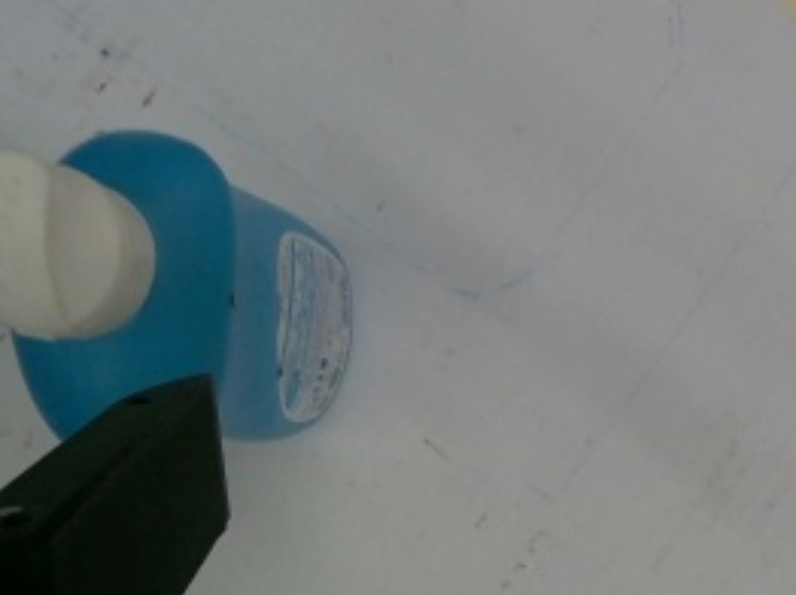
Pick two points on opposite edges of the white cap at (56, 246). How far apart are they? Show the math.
True size ≈ 3.3 cm
Opposite edges: (35, 334), (75, 172)
Apparent size = √((75 - 35)² + (334 - 172)²) = 167 px
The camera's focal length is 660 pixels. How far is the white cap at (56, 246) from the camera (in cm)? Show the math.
Depth = focal length × true size / apparent size = 660 × 3.3 / 167 = 13.0 cm
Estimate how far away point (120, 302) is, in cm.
13.6
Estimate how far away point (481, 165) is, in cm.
31.5
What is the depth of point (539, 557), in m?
0.309
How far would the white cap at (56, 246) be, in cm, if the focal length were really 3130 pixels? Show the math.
Depth = focal length × true size / apparent size = 3130 × 3.3 / 167 = 61.9 cm
